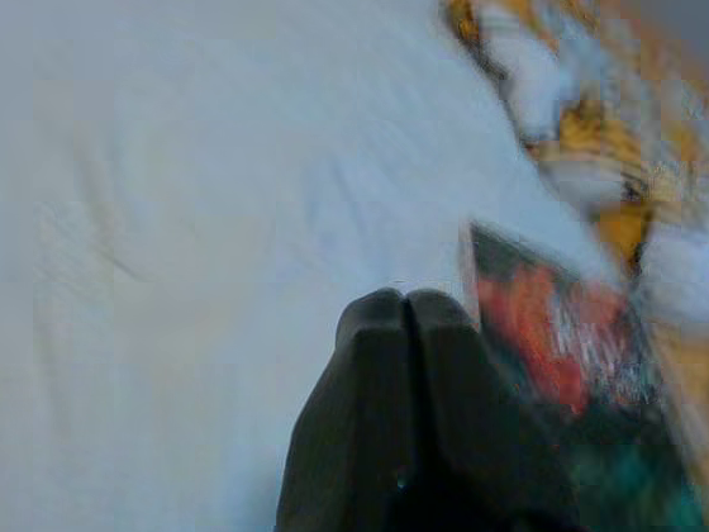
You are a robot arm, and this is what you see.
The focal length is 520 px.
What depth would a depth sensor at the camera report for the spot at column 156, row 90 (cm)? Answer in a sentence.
The z-distance from the camera to the spot at column 156, row 90 is 25.8 centimetres.
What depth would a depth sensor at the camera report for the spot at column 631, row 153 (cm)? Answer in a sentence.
The z-distance from the camera to the spot at column 631, row 153 is 43.7 centimetres.
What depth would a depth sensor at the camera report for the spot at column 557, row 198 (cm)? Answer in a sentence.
The z-distance from the camera to the spot at column 557, row 198 is 39.4 centimetres.
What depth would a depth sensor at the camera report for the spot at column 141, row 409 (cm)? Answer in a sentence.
The z-distance from the camera to the spot at column 141, row 409 is 17.2 centimetres.
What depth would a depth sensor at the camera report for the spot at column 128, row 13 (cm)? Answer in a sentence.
The z-distance from the camera to the spot at column 128, row 13 is 28.1 centimetres.
